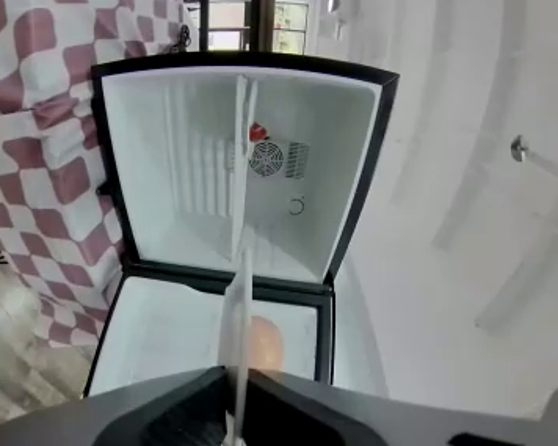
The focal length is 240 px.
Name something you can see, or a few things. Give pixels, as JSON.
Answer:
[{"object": "plate", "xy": [240, 313]}, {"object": "egg", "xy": [265, 344]}]

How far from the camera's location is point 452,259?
294.0 centimetres

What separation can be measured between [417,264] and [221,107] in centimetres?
305.0

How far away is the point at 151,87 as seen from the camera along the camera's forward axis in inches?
16.21

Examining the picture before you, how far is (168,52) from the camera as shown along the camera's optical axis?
55.5 cm

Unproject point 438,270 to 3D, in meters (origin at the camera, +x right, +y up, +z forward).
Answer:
(2.029, -0.545, 2.769)

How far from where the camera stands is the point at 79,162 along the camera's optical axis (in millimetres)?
308

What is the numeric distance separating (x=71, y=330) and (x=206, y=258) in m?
0.477

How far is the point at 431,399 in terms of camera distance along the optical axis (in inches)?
59.42

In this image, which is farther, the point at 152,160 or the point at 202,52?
the point at 152,160

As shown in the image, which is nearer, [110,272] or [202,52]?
[202,52]

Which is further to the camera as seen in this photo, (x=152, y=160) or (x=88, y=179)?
(x=152, y=160)

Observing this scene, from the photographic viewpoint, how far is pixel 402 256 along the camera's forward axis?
9.441 ft

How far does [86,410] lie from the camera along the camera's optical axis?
0.044 metres

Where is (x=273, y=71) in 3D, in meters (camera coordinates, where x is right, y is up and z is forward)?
(-0.001, 0.204, 0.300)

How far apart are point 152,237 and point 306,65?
460 mm

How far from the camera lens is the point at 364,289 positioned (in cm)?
246.3

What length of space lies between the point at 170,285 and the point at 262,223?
313 mm
